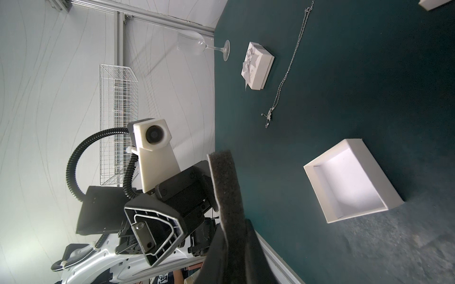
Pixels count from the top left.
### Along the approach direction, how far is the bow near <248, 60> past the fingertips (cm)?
I'd say 34.4 centimeters.

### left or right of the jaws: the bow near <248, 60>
Right, judging by the image.

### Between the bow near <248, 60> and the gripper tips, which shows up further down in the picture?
In the picture, the gripper tips appear further down.

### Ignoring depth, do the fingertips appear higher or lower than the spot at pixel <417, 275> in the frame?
In the frame, the fingertips appear higher than the spot at pixel <417, 275>.

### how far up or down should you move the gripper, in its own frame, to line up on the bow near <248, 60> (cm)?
Move 7.4 centimeters up.

